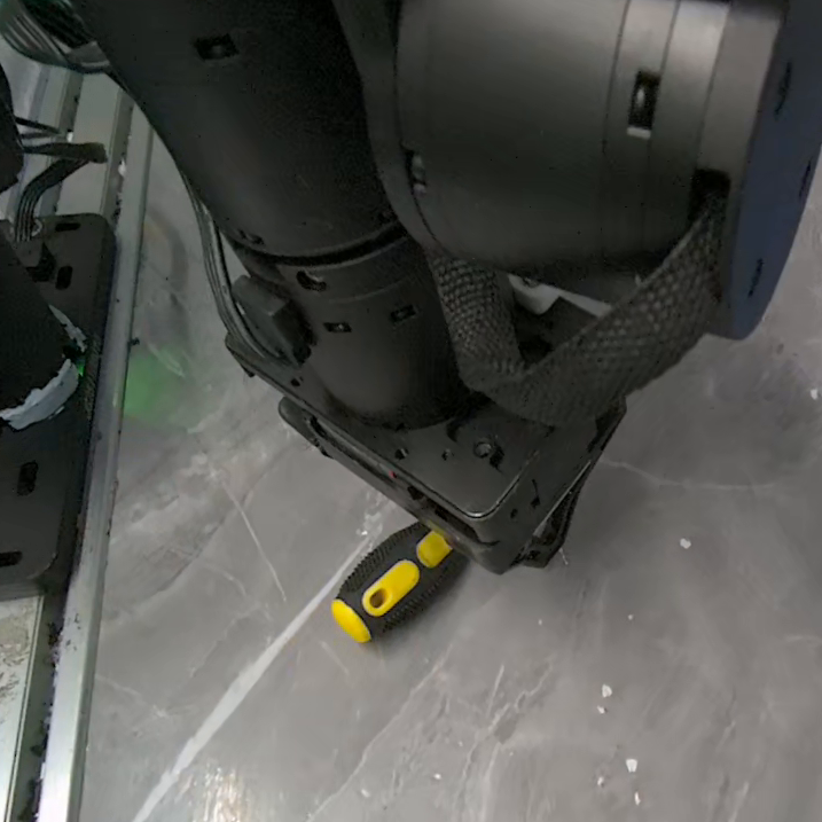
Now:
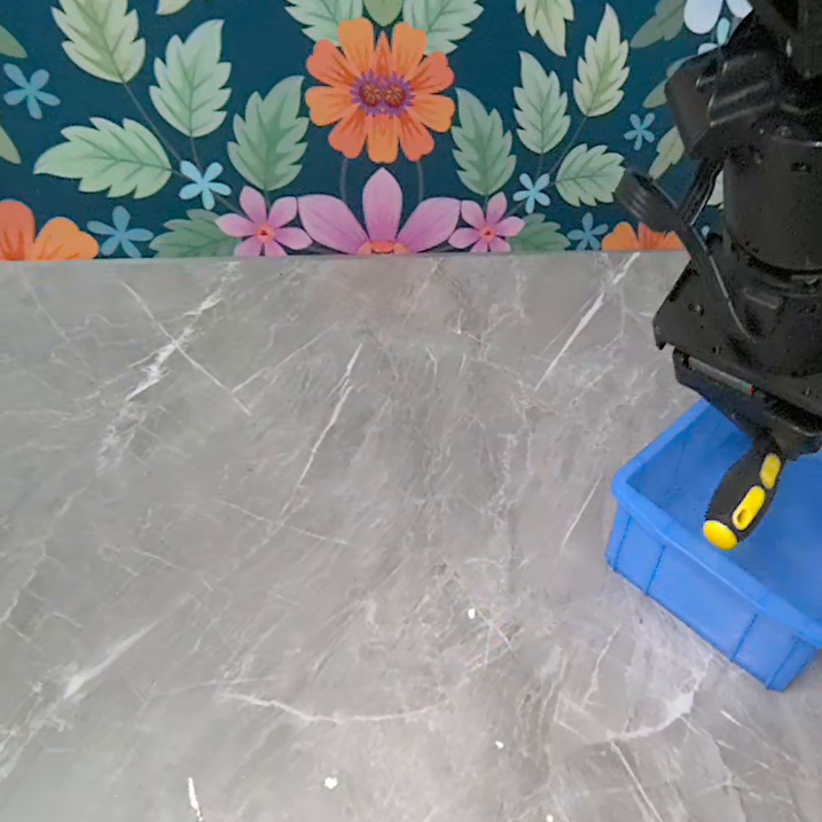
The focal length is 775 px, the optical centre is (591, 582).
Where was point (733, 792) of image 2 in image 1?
out of view
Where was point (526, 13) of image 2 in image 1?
out of view
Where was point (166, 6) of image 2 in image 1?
out of view
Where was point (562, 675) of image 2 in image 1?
out of view
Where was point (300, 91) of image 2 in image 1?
out of view
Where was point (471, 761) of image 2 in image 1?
out of view
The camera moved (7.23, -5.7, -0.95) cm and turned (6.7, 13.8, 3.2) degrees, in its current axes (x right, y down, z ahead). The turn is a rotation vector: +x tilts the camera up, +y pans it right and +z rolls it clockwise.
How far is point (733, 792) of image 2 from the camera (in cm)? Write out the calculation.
In image 1: out of view, so can't triangulate
Depth ≈ 36.9 cm
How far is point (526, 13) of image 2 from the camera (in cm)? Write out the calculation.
In image 1: out of view, so can't triangulate
Depth ≈ 54.5 cm
